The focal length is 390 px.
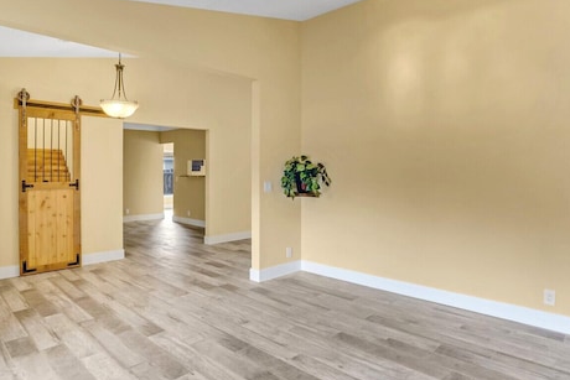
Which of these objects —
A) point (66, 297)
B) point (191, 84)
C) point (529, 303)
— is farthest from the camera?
point (191, 84)

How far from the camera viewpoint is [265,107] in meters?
5.05

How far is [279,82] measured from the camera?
5199 mm

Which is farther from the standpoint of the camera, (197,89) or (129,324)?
(197,89)

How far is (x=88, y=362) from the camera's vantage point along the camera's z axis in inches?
119

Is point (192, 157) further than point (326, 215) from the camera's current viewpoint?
Yes

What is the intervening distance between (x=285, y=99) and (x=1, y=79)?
3.80 metres

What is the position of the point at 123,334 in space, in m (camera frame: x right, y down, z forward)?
(-1.43, 1.28, 3.49)

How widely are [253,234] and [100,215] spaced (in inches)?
104

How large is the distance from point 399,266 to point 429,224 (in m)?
0.63

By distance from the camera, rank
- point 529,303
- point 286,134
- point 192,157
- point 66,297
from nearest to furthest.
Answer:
point 529,303 < point 66,297 < point 286,134 < point 192,157

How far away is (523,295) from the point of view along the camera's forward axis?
3.72 metres

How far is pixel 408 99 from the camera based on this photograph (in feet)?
14.4

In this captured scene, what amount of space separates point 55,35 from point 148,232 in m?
6.41

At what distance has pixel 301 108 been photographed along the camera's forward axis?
549 cm

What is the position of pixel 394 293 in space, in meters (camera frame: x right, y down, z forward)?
(1.27, 1.19, 4.59)

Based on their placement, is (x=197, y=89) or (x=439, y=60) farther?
(x=197, y=89)

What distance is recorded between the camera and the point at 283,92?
5259 mm

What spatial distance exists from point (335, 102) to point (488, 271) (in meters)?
2.66

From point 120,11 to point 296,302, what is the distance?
3457mm

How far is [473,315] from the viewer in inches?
156

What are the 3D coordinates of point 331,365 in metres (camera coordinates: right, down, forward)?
(0.34, 1.30, 2.98)

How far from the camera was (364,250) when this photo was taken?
4.90 meters
